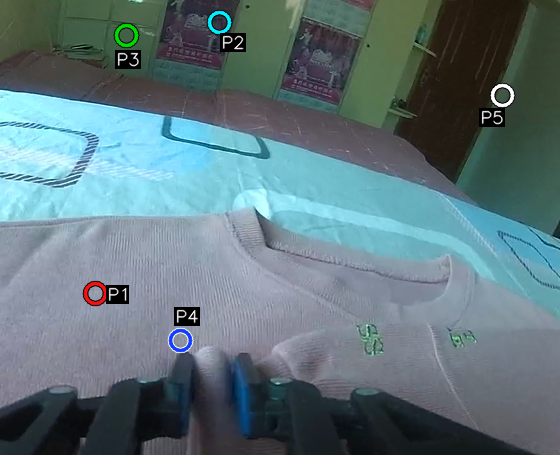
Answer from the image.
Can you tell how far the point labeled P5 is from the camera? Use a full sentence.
As far as I can tell, the point labeled P5 is 3.0 m from the camera.
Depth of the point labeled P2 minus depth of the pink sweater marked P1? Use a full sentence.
From the camera, the point labeled P2 is more distant than the pink sweater marked P1 by 1.9 m.
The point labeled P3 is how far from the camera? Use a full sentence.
Looking through the camera, the point labeled P3 is about 2.0 m away.
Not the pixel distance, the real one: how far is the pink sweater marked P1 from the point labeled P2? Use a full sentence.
The direct distance between the pink sweater marked P1 and the point labeled P2 works out to 2.2 m.
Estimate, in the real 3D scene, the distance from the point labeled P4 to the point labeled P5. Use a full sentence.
The segment joining the point labeled P4 and the point labeled P5 has a length of 3.7 m.
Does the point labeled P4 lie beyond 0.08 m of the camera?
Yes
